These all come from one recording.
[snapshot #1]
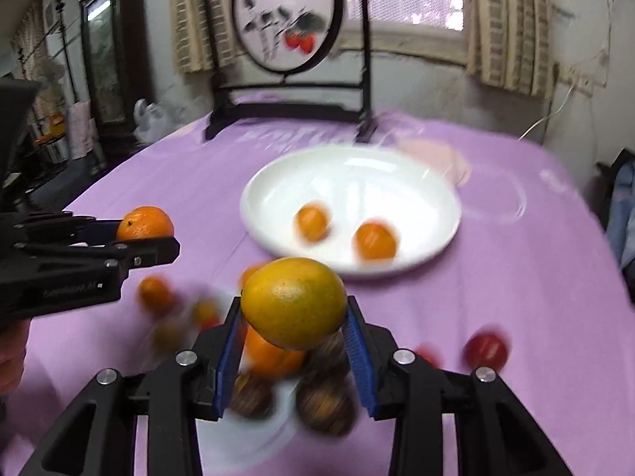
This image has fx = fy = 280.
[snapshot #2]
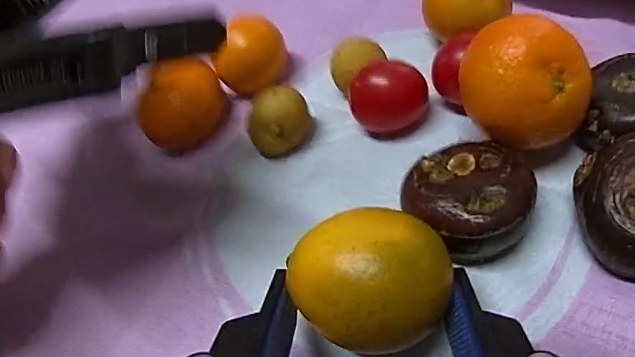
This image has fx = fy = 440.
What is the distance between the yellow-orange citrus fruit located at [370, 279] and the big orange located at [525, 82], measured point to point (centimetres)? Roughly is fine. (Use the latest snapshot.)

7 cm

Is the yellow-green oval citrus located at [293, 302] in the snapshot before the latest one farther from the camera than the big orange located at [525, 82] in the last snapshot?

No

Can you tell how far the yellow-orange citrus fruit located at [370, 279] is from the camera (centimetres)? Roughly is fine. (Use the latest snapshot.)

10 cm

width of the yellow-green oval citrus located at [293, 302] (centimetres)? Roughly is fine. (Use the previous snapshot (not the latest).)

4 cm

